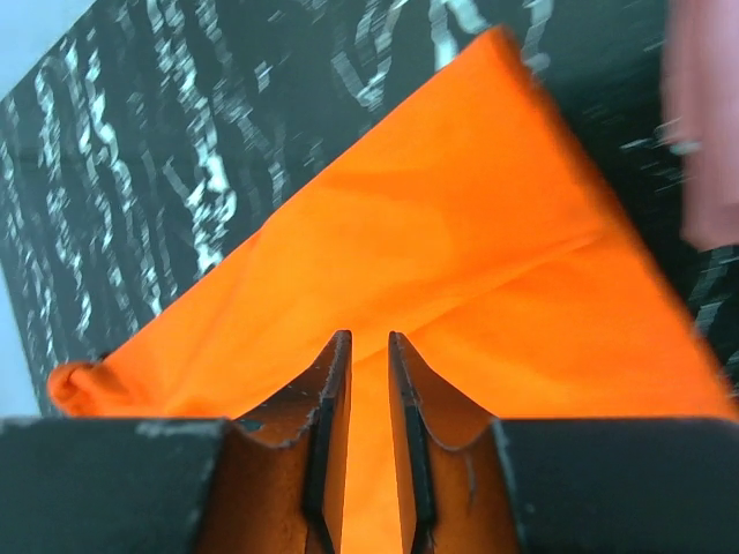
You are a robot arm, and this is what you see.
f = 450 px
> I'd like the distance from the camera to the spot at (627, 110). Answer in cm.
18.6cm
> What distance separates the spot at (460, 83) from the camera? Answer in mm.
215mm
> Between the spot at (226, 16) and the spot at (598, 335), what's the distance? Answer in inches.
12.0in
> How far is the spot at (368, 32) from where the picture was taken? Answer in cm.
24.7cm
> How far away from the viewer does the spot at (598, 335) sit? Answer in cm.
20.5cm
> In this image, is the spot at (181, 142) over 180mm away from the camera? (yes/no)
Yes
